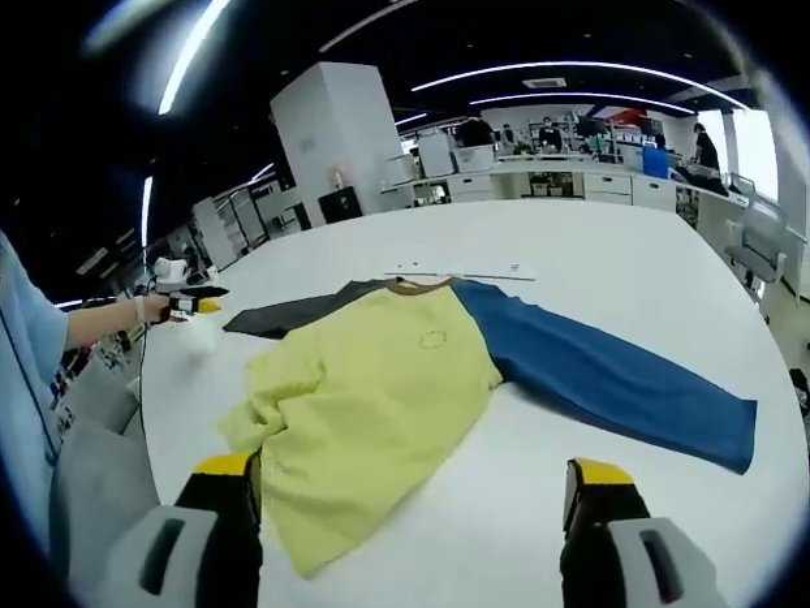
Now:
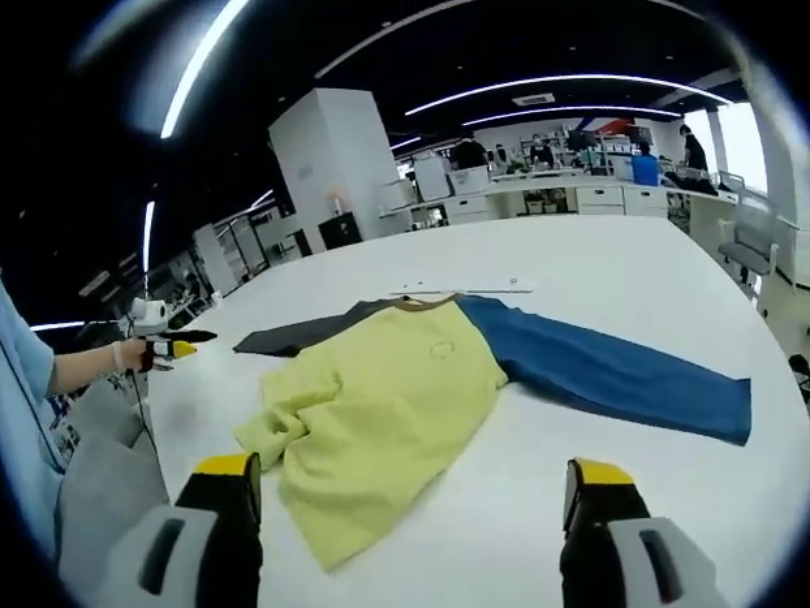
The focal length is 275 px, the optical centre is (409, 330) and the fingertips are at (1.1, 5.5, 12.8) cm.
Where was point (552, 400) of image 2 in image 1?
[549, 407]
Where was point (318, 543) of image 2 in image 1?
[295, 546]
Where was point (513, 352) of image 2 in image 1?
[509, 348]
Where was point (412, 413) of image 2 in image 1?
[397, 410]
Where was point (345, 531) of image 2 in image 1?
[321, 535]
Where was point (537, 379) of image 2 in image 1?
[533, 382]
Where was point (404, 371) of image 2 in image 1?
[391, 362]
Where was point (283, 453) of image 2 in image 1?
[260, 449]
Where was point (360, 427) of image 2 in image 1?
[341, 424]
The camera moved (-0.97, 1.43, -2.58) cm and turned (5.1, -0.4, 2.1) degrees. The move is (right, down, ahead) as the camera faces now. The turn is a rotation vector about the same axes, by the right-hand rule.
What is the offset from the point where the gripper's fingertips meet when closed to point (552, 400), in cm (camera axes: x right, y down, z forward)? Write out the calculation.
In image 1: (549, 407)
Lens distortion: significant, but it mostly cancels in the depth
With the camera's turn undone = (549, 407) rotated by (-5.1, 0.4, -2.1) degrees = (559, 429)
Shift in y = 429 - 400 = 29 px
Pixels from centre = 429 - 330 = 99 px
Depth = (focal length × move down - pixels from centre × move ahead) / shift = (275 × 1.43 - 99 × (-2.58)) / 29 = (393.25 - (-255.42)) / 29 = 648.67 / 29 = 22.4 cm
Right of the camera ≈ 13.3 cm
Down from the camera ≈ 6.5 cm
Offset = (right, down, depth) - fingertips = (13.3, 6.5, 22.4) - (1.1, 5.5, 12.8) = (12.2, 1.0, 9.6) cm
Would the fingertips close on that exact spot? no
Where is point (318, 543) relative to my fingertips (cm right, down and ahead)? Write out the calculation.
In image 1: (295, 546)
Lens distortion: too large to triangulate
Depth by eye ≈ 16.7 cm
Right of the camera ≈ -7.5 cm
Down from the camera ≈ 17.7 cm
Offset = (right, down, depth) - fingertips = (-7.5, 17.7, 16.7) - (1.1, 5.5, 12.8) = (-8.6, 12.2, 3.9) cm
Would the fingertips close on that exact spot? no
